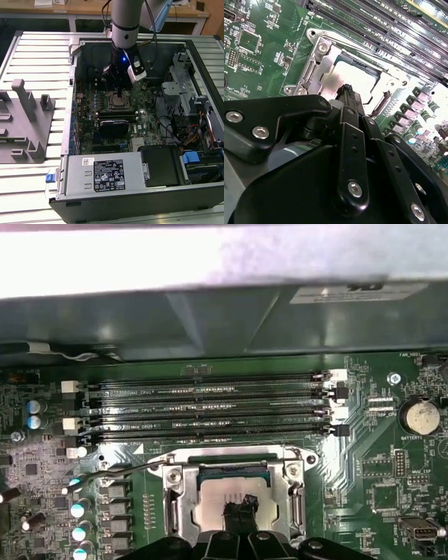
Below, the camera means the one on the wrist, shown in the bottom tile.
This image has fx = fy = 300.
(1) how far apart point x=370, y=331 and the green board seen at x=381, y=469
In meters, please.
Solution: Taking depth into account, point x=370, y=331 and the green board seen at x=381, y=469 are 0.097 m apart.
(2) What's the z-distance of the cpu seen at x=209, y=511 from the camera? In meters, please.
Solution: In this image, the depth of the cpu seen at x=209, y=511 is roughly 0.174 m.
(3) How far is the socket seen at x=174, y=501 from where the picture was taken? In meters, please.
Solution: In camera coordinates, the socket seen at x=174, y=501 has a depth of 0.179 m.
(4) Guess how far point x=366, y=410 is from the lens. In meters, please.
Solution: From where the picture was taken, point x=366, y=410 is about 0.185 m away.
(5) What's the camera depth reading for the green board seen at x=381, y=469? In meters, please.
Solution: From the lens, the green board seen at x=381, y=469 is about 0.185 m away.
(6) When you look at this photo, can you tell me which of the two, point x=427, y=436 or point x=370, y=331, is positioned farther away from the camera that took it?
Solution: For point x=427, y=436 versus point x=370, y=331, the deeper object is point x=427, y=436.
